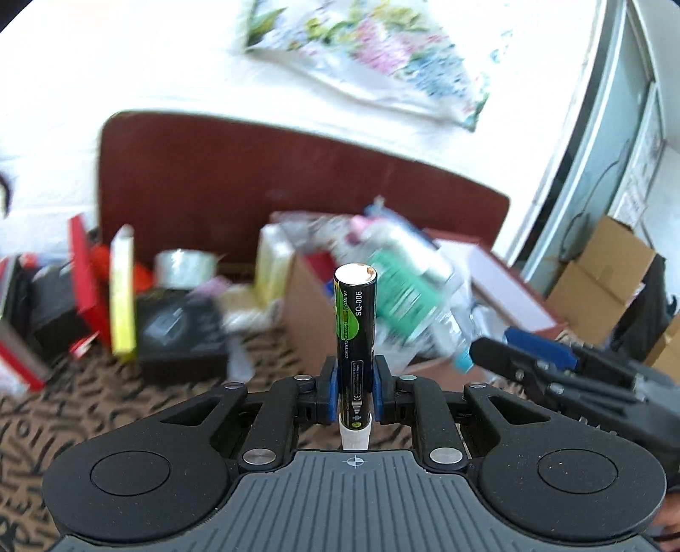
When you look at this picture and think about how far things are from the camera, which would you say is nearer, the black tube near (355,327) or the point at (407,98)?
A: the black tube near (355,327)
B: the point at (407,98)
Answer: A
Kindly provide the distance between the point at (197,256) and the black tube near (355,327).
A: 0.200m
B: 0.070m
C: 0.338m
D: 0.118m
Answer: C
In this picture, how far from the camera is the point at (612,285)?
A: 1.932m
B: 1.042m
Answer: B
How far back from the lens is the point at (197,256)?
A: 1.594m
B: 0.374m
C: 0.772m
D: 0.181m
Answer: B
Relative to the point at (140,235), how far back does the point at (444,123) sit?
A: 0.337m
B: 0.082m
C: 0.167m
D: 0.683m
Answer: C
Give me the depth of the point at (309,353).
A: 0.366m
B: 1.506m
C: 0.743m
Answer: A
